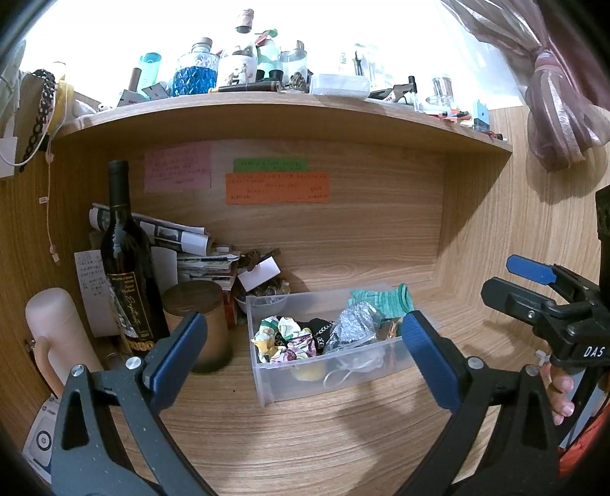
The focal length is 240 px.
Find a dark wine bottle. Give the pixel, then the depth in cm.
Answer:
[127,263], 21.5 cm

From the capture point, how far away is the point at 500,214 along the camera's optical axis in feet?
1.158

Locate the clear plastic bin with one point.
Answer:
[267, 385]

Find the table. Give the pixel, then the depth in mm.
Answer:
(305,439), 194 mm

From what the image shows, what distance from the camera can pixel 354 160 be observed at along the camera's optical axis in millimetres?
460

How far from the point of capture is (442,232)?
544 millimetres

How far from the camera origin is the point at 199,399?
23.4cm

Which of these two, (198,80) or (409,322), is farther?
(198,80)

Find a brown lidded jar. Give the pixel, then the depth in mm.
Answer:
[216,338], 281 mm

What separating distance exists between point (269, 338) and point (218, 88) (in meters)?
0.284

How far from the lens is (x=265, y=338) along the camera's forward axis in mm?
248

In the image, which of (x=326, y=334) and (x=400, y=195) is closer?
(x=326, y=334)

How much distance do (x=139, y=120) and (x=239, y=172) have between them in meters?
0.236

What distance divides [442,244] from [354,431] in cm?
50.8

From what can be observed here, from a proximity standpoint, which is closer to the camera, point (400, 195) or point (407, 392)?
point (407, 392)

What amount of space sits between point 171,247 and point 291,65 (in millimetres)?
342

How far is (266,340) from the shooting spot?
0.804 ft

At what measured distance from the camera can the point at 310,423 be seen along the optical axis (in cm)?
21.6

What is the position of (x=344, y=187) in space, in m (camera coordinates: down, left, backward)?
(-0.125, -0.082, -0.474)

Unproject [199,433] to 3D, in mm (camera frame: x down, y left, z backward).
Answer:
(210, 119, -184)

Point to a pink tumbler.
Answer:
[56, 336]

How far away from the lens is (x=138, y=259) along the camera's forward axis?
22.9 cm
